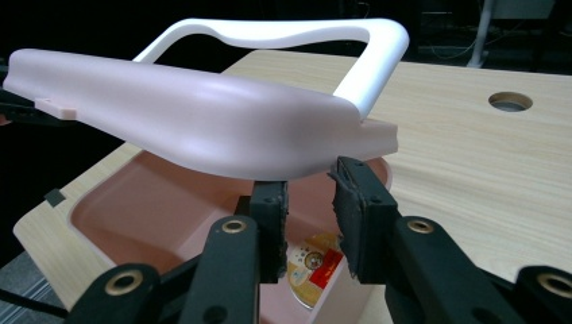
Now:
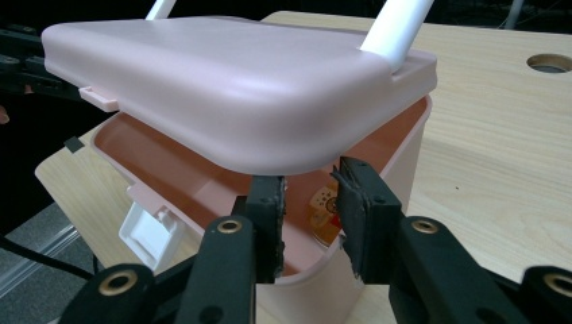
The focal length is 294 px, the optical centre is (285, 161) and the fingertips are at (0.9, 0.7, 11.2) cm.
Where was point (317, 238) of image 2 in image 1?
[297, 297]
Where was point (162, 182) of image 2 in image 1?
[141, 244]
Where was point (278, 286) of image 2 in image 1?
out of view
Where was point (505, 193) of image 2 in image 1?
[475, 238]
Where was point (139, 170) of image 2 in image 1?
[116, 239]
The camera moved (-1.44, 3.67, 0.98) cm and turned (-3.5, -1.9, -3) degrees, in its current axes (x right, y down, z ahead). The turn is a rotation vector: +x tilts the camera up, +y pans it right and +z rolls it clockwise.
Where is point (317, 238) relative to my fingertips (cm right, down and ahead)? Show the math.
In image 1: (297, 297)
Lens distortion: small
Corrected for the turn = (297, 297) rotated by (3.5, 1.9, 3) degrees = (300, 277)
Disparity in y = 277 - 238 = 39 px
Pixels from centre = 277 - 161 = 116 px
Depth = (focal length * move down - pixels from centre * move ahead) / disparity = (294 * 3.67 - 116 * 0.98) / 39 = (1078.98 - 113.68) / 39 = 965.3 / 39 = 24.8 cm
Right of the camera = (x - centre x) * depth / focal length = (317 - 285) * 24.8 / 294 = 2.7 cm
Down from the camera = (y - centre y) * depth / focal length = (238 - 161) * 24.8 / 294 = 6.5 cm
Offset = (right, down, depth) - fingertips = (2.7, 6.5, 24.8) - (0.9, 0.7, 11.2) = (1.8, 5.8, 13.6) cm
Would the fingertips close on that exact spot? no
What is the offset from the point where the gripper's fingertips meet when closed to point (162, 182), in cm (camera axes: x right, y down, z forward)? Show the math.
In image 1: (141, 244)
Lens distortion: small
Corrected for the turn = (141, 244) rotated by (3.5, 1.9, 3) degrees = (151, 217)
Disparity in y = 217 - 182 = 35 px
Pixels from centre = 217 - 161 = 56 px
Depth = (focal length * move down - pixels from centre * move ahead) / disparity = (294 * 3.67 - 56 * 0.98) / 35 = (1078.98 - 54.88) / 35 = 1024.1 / 35 = 29.3 cm
Right of the camera = (x - centre x) * depth / focal length = (162 - 285) * 29.3 / 294 = -12.3 cm
Down from the camera = (y - centre y) * depth / focal length = (182 - 161) * 29.3 / 294 = 2.1 cm
Offset = (right, down, depth) - fingertips = (-12.3, 2.1, 29.3) - (0.9, 0.7, 11.2) = (-13.2, 1.4, 18.1) cm
Would the fingertips close on that exact spot? no
